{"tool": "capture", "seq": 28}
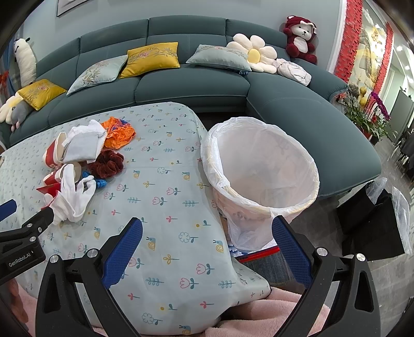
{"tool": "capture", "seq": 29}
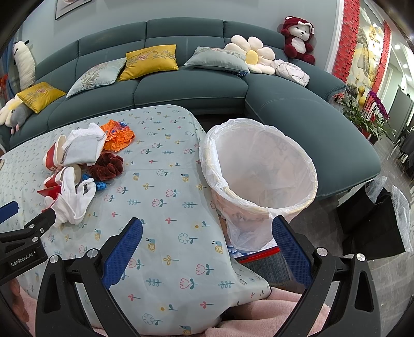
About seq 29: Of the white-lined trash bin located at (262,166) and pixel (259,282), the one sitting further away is the white-lined trash bin located at (262,166).
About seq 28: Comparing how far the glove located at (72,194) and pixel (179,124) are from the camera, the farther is pixel (179,124).
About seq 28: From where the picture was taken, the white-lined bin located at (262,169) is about 46 cm away.
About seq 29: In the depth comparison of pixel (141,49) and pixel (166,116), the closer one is pixel (166,116).
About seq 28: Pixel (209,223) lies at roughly 23 cm from the camera.
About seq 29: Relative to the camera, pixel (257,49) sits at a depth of 110 cm.
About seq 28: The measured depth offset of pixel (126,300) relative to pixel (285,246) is 6 cm.
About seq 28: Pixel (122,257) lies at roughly 8 cm from the camera.
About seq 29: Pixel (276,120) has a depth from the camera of 65 cm.
